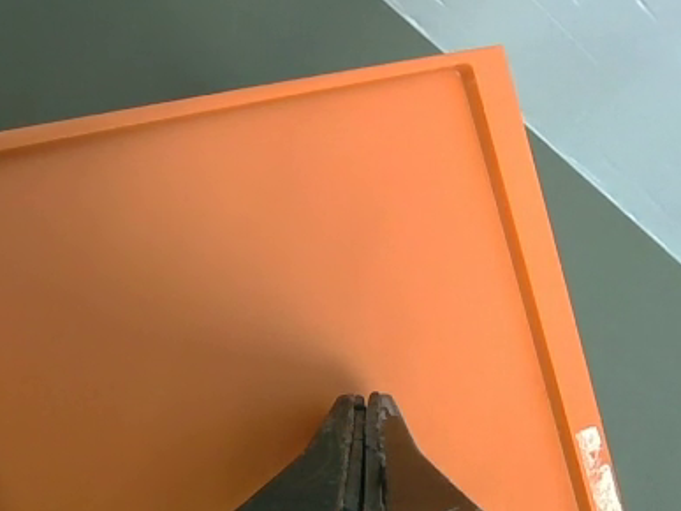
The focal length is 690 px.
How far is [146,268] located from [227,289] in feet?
0.054

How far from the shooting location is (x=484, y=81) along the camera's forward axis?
17.0 centimetres

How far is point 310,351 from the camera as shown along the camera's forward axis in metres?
0.147

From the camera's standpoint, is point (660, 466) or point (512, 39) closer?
point (512, 39)

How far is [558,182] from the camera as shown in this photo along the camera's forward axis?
387mm

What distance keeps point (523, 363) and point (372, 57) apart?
20.6 cm

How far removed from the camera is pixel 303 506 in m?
0.086

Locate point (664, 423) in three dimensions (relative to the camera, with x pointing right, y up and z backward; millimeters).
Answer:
(205, -106, -419)

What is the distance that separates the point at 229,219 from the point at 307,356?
0.109 feet

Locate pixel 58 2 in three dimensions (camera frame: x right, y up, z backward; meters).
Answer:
(-0.104, 0.092, -0.264)

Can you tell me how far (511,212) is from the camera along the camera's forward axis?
167 mm

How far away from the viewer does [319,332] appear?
0.486ft

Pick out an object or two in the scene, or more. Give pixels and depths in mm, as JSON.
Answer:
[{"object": "orange box", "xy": [192, 303], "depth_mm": 139}]

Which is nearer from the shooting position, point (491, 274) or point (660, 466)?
point (491, 274)

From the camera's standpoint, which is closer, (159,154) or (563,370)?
(159,154)

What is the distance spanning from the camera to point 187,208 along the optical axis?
14.1cm

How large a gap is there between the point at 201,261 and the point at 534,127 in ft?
0.923

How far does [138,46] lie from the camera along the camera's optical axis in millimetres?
277
